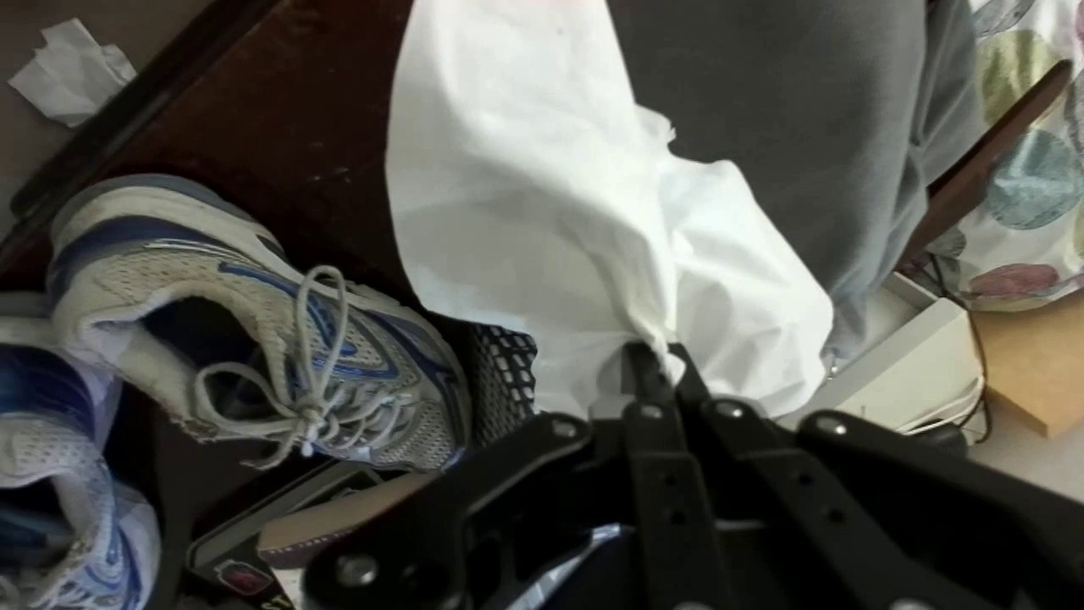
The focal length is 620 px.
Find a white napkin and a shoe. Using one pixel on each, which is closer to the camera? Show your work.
White napkin: pixel (77, 70), depth ~ 96.7 cm
Shoe: pixel (167, 265), depth ~ 28.4 cm
Compare the depths: 28.4 < 96.7
Answer: shoe
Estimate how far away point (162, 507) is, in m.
0.452
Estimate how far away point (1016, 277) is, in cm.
95.6
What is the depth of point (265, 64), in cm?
32.5
